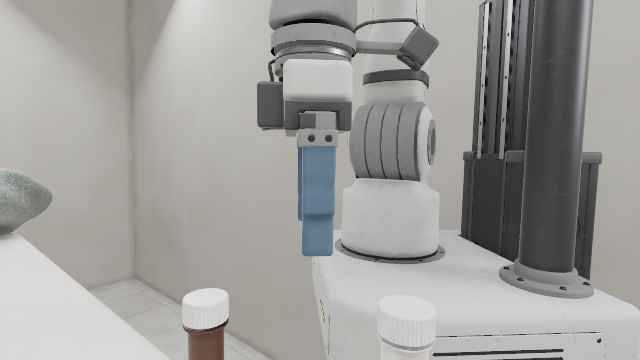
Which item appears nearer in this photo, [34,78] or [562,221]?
[562,221]

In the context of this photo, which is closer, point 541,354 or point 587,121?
point 541,354

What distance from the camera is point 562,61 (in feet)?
1.13

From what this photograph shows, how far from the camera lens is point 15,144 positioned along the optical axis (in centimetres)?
204.7

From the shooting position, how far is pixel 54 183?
220.4 cm

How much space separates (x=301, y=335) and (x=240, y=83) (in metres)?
1.22

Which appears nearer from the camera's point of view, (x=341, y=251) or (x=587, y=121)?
(x=341, y=251)

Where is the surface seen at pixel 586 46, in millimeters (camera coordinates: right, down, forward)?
(269, -135, 344)

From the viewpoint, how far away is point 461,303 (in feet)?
1.07

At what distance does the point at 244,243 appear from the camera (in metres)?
1.72

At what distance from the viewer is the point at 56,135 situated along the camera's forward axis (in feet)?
7.21

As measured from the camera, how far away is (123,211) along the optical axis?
8.307 feet

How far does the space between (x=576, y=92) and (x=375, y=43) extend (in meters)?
0.23

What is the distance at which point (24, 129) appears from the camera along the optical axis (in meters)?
2.07

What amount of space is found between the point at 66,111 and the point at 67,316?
2.22m

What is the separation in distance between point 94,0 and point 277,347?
2.51m

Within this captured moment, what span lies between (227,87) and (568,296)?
66.77 inches

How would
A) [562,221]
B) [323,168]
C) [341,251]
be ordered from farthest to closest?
1. [341,251]
2. [562,221]
3. [323,168]

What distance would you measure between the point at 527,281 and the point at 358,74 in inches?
39.62

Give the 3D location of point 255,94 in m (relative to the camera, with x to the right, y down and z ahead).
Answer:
(-0.306, -0.406, 1.615)

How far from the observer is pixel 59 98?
2.20 meters

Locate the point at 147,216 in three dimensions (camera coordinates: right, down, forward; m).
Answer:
(-1.234, 0.261, 2.434)

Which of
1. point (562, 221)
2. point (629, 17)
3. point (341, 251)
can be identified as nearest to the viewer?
point (562, 221)
